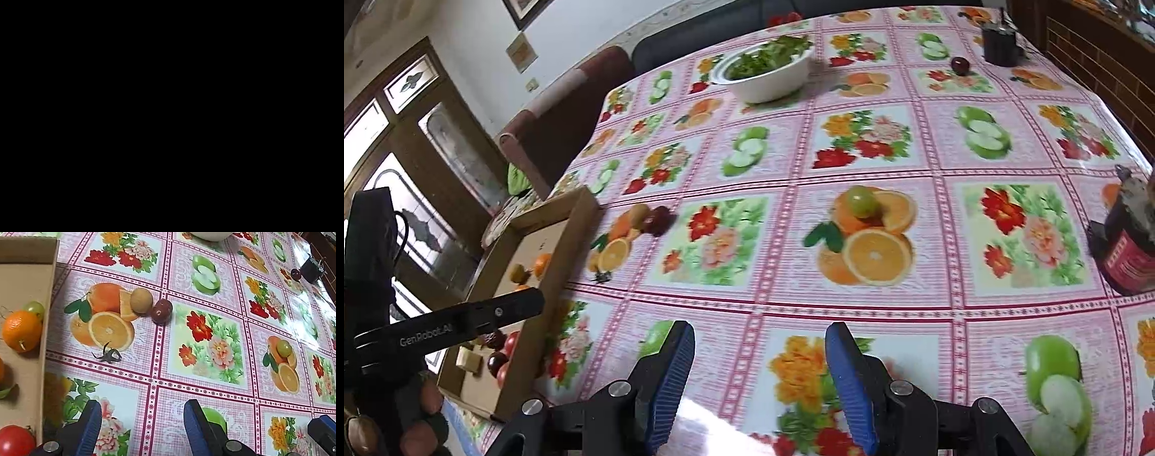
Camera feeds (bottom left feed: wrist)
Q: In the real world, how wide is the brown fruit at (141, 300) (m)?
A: 0.027 metres
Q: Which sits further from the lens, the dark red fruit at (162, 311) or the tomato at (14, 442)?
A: I'd go with the dark red fruit.
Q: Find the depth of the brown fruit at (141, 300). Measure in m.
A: The brown fruit at (141, 300) sits about 0.218 metres away.
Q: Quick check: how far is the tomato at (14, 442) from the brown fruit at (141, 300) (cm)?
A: The distance is about 17.4 centimetres.
